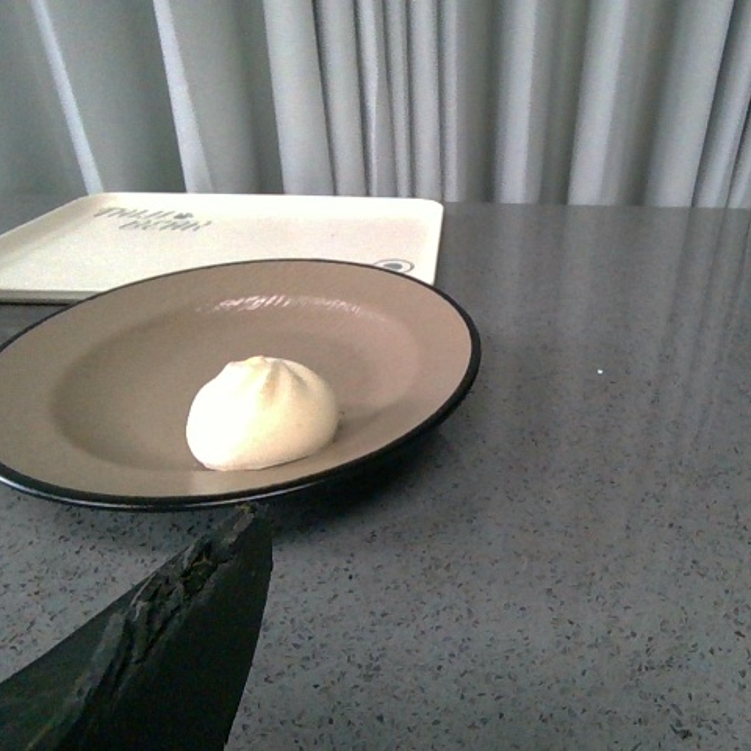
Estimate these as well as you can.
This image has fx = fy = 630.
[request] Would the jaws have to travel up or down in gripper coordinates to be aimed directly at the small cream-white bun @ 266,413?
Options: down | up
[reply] down
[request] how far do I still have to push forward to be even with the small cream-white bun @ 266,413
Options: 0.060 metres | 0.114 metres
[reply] 0.114 metres
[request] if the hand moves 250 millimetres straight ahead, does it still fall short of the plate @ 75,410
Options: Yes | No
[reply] No
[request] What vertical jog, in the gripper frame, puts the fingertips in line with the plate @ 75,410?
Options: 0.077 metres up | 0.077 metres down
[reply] 0.077 metres down
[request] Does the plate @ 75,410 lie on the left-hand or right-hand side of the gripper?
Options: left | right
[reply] left
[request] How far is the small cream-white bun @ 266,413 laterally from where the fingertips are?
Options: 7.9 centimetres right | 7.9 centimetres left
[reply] 7.9 centimetres left
